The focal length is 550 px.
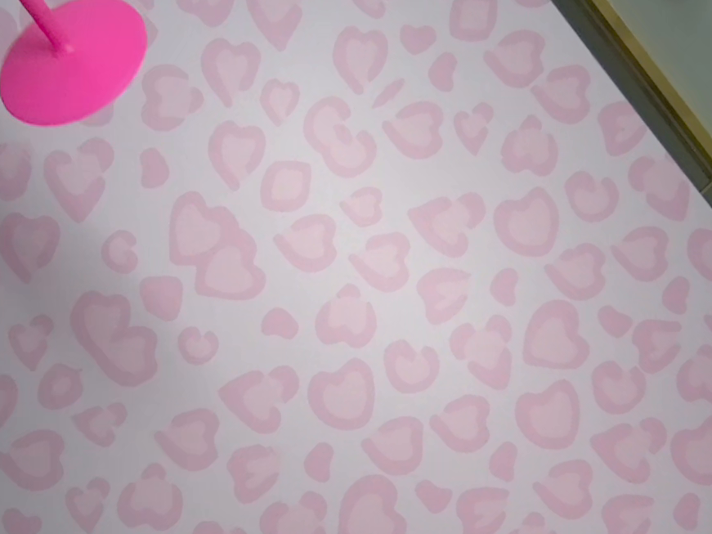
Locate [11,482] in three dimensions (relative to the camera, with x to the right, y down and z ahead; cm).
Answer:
(-34.4, 20.2, 51.8)

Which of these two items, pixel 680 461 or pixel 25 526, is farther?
pixel 680 461

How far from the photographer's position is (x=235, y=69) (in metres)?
0.584

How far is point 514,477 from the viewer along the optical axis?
574 millimetres

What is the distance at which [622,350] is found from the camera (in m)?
0.599

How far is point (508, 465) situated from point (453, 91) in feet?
1.238

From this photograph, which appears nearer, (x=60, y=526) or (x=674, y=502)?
(x=60, y=526)

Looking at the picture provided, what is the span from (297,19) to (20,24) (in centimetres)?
27.8

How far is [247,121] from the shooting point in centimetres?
58.0

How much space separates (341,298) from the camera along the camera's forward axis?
57.5 cm

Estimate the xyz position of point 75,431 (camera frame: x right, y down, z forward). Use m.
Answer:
(-0.282, 0.156, 0.531)

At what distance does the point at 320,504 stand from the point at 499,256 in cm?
30.9

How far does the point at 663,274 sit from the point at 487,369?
21.7 centimetres

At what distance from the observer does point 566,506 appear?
22.65 inches

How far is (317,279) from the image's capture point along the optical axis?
0.574 meters

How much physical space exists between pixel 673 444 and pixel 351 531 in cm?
36.0

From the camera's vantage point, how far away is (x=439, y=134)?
0.601 metres

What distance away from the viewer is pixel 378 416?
567mm

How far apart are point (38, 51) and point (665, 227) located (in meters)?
0.603

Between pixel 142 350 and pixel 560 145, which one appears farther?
pixel 560 145

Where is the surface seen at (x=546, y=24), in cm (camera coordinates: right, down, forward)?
(20.2, -23.8, 62.0)
